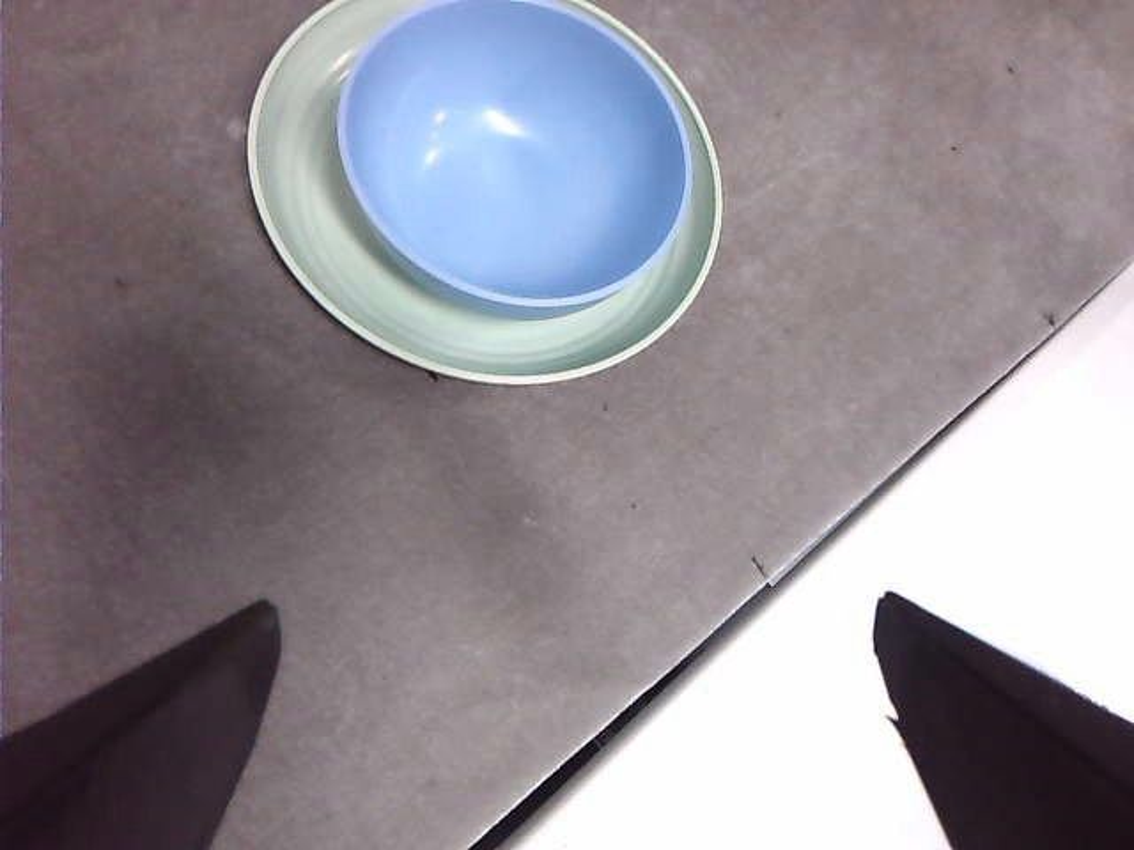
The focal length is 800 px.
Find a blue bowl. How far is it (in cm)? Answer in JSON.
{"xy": [514, 146], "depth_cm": 36.9}
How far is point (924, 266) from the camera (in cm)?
41.2
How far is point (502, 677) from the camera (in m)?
0.303
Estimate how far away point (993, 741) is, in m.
0.091
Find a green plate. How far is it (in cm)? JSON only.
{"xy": [328, 247], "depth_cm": 33.2}
